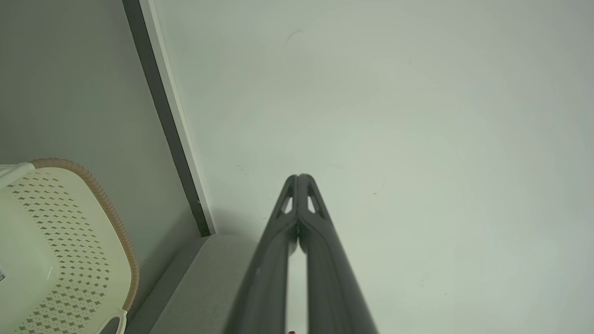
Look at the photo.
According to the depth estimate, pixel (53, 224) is 37.1 centimeters from the camera.
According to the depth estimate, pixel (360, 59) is 45.3 centimeters from the camera.
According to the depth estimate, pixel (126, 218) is 54.3 centimeters from the camera.
